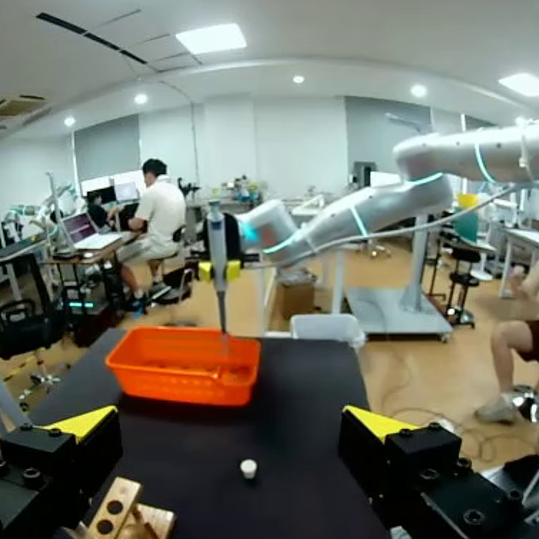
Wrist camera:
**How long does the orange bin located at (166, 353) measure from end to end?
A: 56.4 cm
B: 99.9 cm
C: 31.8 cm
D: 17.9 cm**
C

